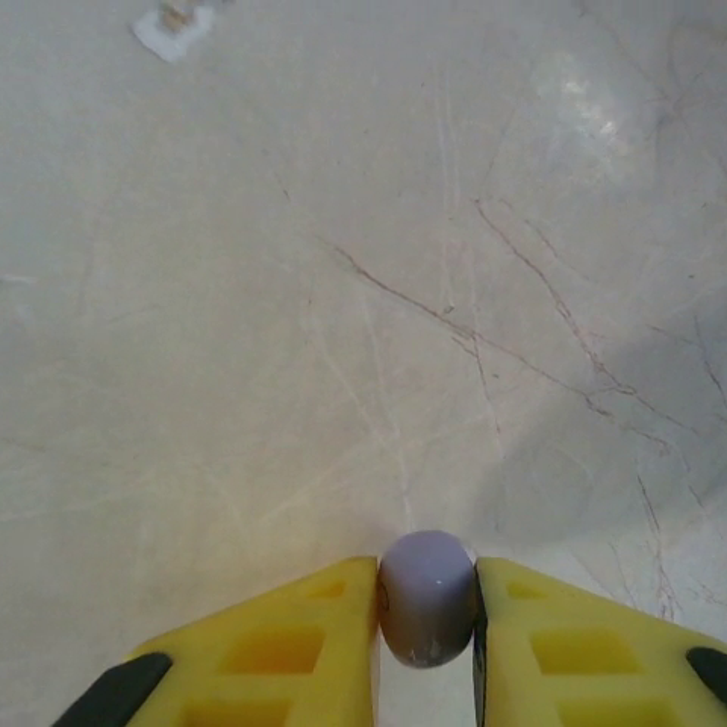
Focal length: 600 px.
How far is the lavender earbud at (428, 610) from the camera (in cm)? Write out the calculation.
Real span ≈ 1.9 cm
Edges: (428, 530), (428, 667)
Span in pixels = 667 - 530 = 137 px
Depth = focal length · real span / span in pixels = 600 · 1.9 / 137 = 8.3 cm
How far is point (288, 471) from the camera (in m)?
0.090
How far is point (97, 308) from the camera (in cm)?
7.3
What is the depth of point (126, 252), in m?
0.073
